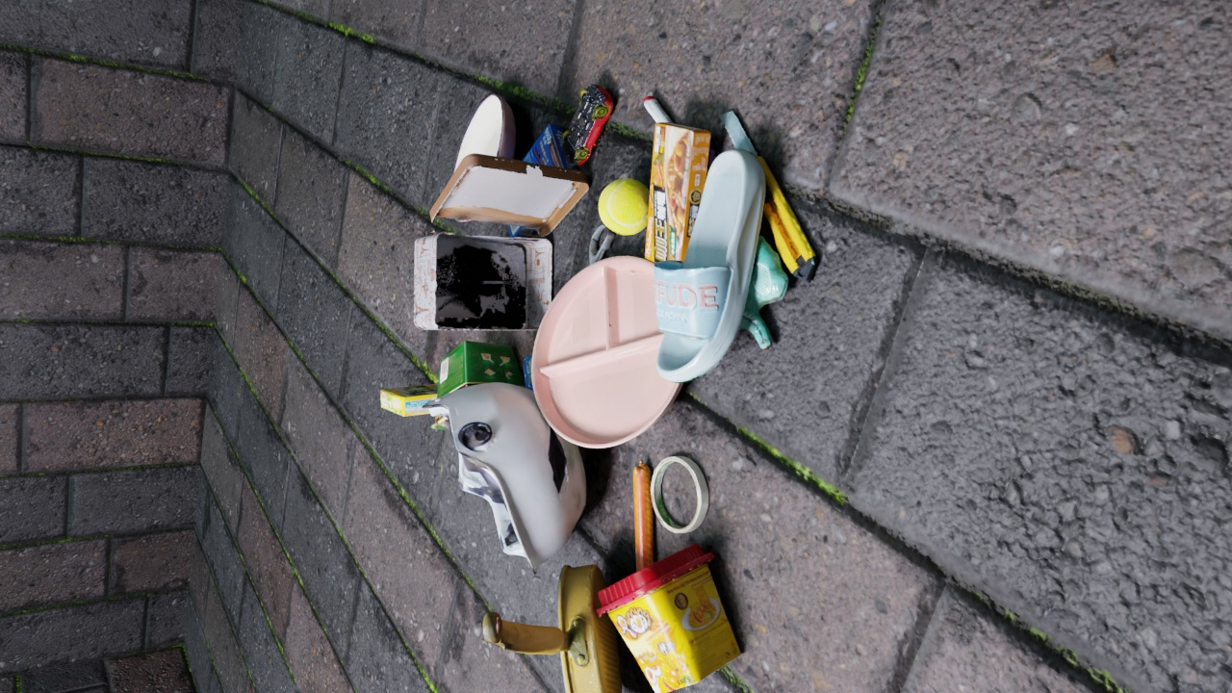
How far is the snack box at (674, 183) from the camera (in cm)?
96.9
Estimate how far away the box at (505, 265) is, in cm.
116.8
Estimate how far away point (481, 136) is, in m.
1.280
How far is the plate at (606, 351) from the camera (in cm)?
103.3
